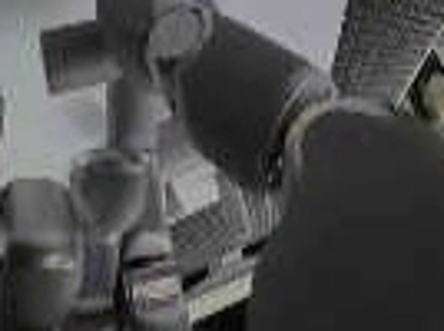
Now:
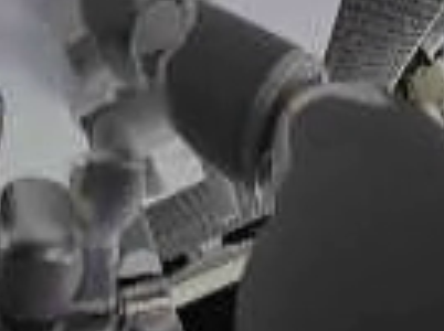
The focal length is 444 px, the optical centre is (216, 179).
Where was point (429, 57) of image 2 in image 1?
[442, 64]
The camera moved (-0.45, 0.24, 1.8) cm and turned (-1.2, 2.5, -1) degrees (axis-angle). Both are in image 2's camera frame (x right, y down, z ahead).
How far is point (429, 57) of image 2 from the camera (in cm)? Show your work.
Same point in image 1: (442, 64)
Lens distortion: too large to triangulate
Depth by eye ≈ 130.4 cm
